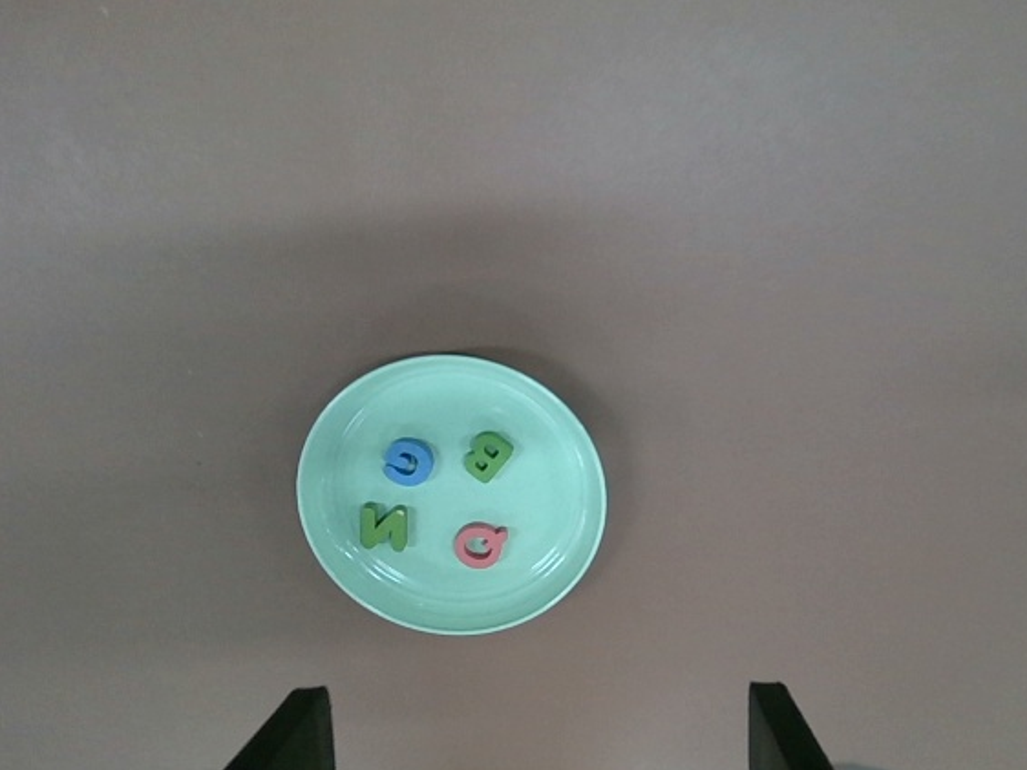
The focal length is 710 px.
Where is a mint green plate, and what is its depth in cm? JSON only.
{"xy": [439, 399], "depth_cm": 45.3}
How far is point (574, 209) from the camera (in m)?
0.419
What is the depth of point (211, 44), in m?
0.387
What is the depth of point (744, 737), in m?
0.555
